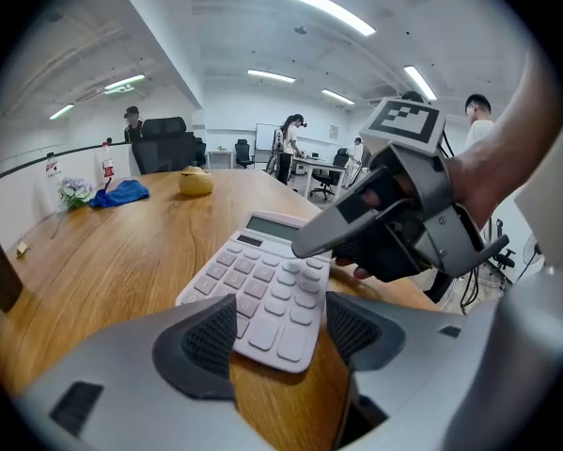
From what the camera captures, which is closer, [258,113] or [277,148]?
[277,148]

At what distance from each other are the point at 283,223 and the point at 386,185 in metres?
0.115

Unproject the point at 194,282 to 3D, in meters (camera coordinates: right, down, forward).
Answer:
(-0.078, 0.051, 0.109)

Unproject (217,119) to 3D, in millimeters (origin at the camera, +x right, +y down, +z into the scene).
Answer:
(-1960, -3307, 3547)

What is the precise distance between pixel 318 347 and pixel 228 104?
5.316 m

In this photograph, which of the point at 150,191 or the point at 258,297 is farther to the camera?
the point at 150,191

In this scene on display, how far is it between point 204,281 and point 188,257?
67 millimetres

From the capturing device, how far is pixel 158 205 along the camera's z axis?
0.272m

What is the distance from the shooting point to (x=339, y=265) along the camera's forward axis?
0.158m

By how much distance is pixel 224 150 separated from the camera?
13.529ft

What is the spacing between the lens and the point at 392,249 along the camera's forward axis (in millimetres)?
112

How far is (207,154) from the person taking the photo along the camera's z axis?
393.2 centimetres

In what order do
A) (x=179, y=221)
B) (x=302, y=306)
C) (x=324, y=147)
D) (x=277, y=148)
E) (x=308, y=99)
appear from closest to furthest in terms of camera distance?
(x=302, y=306) < (x=179, y=221) < (x=277, y=148) < (x=308, y=99) < (x=324, y=147)

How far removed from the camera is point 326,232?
0.361 feet

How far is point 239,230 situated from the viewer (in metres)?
0.167

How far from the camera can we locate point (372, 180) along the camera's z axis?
96mm

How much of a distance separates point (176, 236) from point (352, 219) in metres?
0.233

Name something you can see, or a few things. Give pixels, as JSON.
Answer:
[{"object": "blue cloth", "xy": [119, 192]}]
